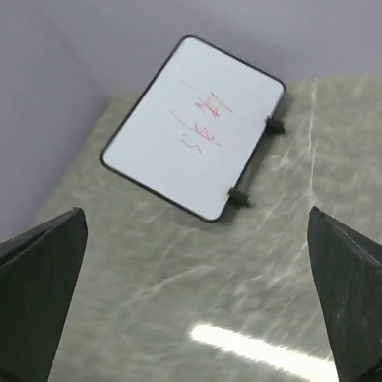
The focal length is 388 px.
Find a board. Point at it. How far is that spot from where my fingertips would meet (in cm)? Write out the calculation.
Where the fingertips would meet: at (194, 220), depth ≈ 14.9 cm
Board: at (193, 126), depth ≈ 62.5 cm
Ahead = object depth - fingertip depth = 62.5 - 14.9 = 47.6 cm
Right of the fingertips ≈ -1.9 cm
Down from the fingertips ≈ -9.2 cm
Distance = √(ahead² + right² + down²) = √(47.6² + (-1.9)² + (-9.2)²) = 48.5 cm
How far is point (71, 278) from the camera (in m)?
0.134
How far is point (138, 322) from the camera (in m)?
0.553
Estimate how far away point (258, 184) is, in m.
0.615
